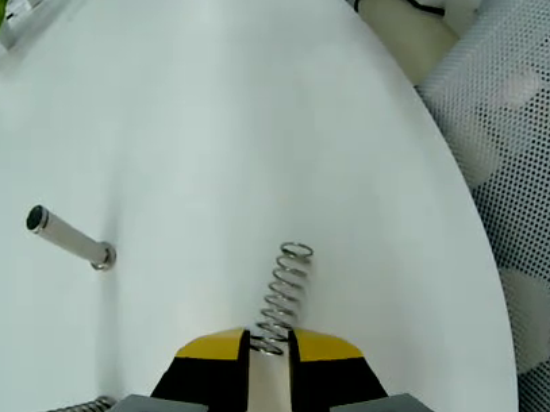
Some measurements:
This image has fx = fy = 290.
If I'm looking through this camera, how far away is the surface at column 108, row 295?
[A] 24.1 centimetres [B] 12.7 centimetres [C] 85.9 centimetres [D] 45.5 centimetres
Answer: [B] 12.7 centimetres
If I'm looking through this camera, how far away is the loose spring at column 284, row 287?
[A] 26.0 centimetres [B] 13.2 centimetres
Answer: [B] 13.2 centimetres
If I'm looking through this camera, how far away is the bare metal pin at column 70, row 238?
[A] 10.2 centimetres [B] 17.3 centimetres
Answer: [A] 10.2 centimetres
If I'm looking through this camera, how far away is the surface at column 327, row 143?
[A] 8.0 centimetres [B] 16.8 centimetres
Answer: [B] 16.8 centimetres
